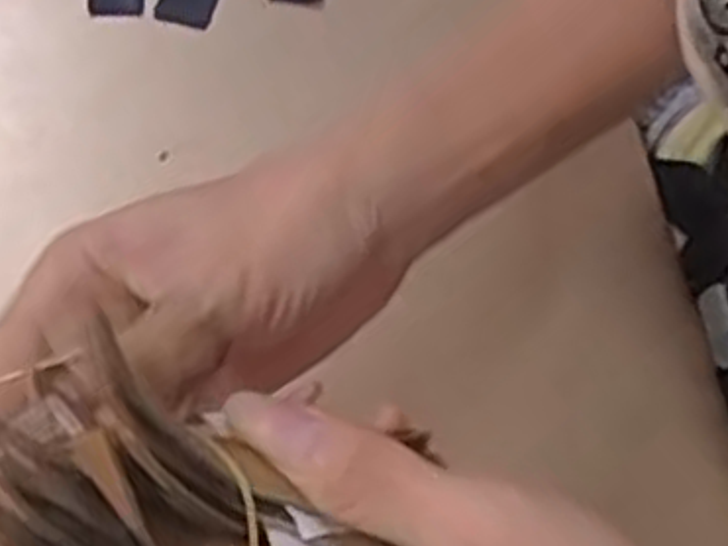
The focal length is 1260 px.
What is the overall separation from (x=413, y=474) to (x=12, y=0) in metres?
0.324

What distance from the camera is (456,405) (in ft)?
1.458

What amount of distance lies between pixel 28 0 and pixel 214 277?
0.860ft

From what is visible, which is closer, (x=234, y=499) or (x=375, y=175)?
(x=234, y=499)

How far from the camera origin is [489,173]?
0.352m

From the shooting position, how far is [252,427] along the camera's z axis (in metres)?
0.250

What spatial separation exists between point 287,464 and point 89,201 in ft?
0.762

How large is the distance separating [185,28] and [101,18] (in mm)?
34

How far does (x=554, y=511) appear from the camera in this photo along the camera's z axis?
24.8cm

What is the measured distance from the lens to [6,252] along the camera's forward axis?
443 mm

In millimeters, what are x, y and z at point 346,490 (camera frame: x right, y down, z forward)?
(-4, 42, 249)

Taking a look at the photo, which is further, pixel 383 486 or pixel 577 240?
pixel 577 240

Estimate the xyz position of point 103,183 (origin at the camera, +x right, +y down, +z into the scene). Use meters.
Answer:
(-0.097, -0.033, 0.458)

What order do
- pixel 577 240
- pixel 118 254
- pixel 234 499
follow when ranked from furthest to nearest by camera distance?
1. pixel 577 240
2. pixel 118 254
3. pixel 234 499

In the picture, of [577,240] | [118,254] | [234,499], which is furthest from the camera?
[577,240]

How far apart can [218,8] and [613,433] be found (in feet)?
0.733

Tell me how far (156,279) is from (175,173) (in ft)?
0.567

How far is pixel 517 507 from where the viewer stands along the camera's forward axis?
24.8cm

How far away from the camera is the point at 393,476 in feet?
0.819

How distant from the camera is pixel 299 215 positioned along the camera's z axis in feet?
0.988

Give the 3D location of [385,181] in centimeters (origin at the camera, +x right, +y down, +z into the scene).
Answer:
(0.5, -2.3, 32.5)

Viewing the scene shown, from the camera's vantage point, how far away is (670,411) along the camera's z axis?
0.445 meters

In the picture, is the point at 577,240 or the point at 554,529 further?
the point at 577,240
